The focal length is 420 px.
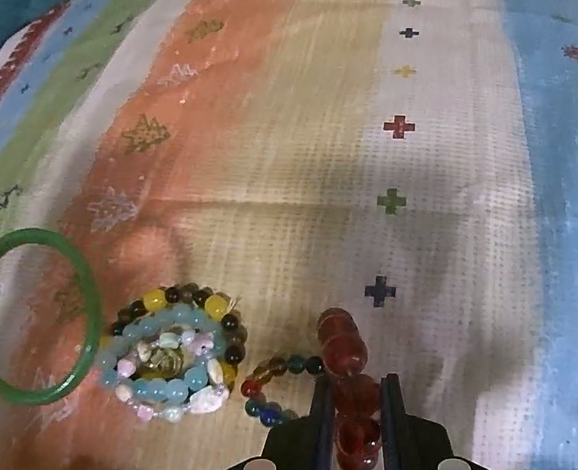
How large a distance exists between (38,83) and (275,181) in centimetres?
39.0

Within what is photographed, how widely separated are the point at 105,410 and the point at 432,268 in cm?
19.8

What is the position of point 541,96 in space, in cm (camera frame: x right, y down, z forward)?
(17.5, -10.7, 25.1)

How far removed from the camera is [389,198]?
0.765 feet

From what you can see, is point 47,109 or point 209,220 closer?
point 209,220

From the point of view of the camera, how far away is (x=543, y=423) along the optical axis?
15.3cm

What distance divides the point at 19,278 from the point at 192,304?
0.159 metres

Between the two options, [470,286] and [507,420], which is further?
[470,286]

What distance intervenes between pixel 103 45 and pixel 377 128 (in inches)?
14.00

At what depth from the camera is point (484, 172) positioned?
228 millimetres

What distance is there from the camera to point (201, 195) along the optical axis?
26.9 cm

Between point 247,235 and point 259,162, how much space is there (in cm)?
5.4

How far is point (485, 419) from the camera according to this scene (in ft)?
0.532

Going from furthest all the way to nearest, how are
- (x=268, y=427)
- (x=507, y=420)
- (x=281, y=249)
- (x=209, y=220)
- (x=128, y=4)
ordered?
1. (x=128, y=4)
2. (x=209, y=220)
3. (x=281, y=249)
4. (x=268, y=427)
5. (x=507, y=420)

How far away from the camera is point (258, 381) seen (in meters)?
0.197

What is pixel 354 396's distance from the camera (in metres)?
0.113

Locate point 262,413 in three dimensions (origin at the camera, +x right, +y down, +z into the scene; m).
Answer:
(-0.015, 0.084, 0.187)

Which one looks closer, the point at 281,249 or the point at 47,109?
the point at 281,249

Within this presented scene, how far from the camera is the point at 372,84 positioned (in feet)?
0.936

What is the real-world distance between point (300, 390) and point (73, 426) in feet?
0.461

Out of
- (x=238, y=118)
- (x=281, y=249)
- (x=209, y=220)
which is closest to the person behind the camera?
(x=281, y=249)

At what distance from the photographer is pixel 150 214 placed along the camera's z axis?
0.885 feet

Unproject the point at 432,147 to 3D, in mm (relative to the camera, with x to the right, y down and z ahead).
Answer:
(87, -56, 245)
